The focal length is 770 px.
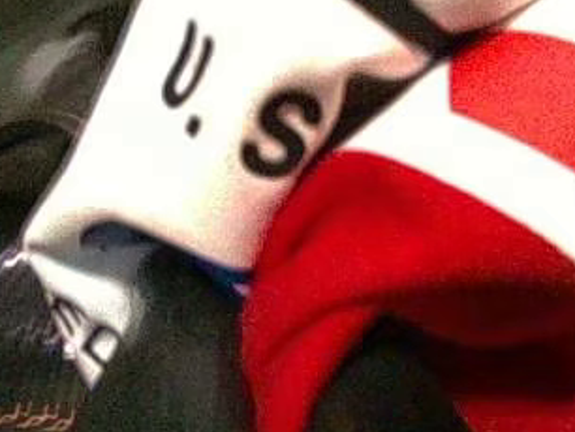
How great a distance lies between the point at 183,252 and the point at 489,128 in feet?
0.103

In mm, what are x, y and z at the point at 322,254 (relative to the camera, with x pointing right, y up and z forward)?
(3, -3, 65)

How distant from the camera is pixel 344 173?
0.067 meters

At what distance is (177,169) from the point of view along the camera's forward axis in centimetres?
7.3

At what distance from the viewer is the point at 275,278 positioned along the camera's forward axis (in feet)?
0.225

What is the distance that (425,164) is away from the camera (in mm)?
63

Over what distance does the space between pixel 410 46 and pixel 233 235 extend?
0.93 inches

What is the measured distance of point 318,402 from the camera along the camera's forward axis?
62 millimetres

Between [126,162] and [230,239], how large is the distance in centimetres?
1.4

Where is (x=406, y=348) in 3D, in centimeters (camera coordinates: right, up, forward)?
(1.0, -1.1, 6.6)

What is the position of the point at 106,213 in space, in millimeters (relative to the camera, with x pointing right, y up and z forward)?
(-19, 0, 80)

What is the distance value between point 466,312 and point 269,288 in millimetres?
16

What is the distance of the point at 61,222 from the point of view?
0.087 m

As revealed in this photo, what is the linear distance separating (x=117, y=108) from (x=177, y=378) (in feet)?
0.100

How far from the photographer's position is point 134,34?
0.077 m

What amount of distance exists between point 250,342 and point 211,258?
11 millimetres

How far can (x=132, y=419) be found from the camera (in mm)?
62

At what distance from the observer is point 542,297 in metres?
0.064
